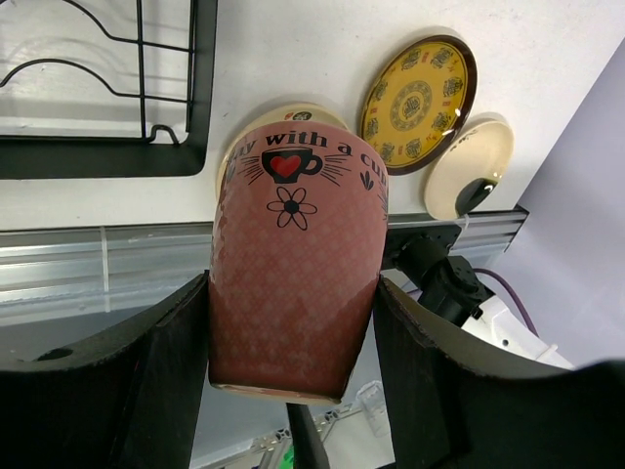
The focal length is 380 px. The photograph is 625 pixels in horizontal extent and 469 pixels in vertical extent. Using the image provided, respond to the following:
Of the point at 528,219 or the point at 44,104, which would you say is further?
the point at 528,219

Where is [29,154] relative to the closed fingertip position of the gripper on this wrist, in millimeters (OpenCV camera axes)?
(-169, -69, 86)

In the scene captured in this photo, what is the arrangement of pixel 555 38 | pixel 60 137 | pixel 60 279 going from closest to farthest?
pixel 60 137 → pixel 60 279 → pixel 555 38

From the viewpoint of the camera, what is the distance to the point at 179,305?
108 millimetres

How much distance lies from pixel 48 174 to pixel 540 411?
0.866ft

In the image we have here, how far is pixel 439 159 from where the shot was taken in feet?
1.57

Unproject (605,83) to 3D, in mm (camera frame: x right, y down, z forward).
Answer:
(454, -237, 582)

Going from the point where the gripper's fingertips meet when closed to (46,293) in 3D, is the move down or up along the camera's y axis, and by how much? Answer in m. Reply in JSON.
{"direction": "down", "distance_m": 0.034}

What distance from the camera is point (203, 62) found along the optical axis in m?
0.25

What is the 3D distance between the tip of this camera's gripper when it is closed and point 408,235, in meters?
0.42

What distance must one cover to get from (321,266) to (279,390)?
0.04 m

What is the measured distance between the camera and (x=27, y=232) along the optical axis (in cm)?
30.8

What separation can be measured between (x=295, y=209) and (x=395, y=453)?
0.08 meters

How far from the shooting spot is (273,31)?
0.30m

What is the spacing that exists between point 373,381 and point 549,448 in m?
0.87

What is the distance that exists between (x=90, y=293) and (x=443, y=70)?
424 millimetres

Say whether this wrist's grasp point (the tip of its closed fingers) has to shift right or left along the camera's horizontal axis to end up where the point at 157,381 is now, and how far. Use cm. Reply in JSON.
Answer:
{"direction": "left", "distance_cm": 3.0}

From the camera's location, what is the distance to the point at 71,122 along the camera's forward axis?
0.27 meters

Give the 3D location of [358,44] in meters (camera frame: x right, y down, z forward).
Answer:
(0.043, -0.174, 0.343)

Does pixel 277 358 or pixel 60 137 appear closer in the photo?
pixel 277 358

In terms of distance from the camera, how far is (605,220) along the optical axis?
59.9cm

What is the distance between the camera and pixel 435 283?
0.48 meters

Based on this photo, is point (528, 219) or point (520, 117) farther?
point (528, 219)

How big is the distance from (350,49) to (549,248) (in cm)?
54.7

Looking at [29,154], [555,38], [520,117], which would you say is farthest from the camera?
[520,117]

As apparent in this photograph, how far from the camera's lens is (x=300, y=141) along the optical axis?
0.13m

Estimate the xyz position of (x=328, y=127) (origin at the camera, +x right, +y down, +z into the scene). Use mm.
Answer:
(6, -38, 133)
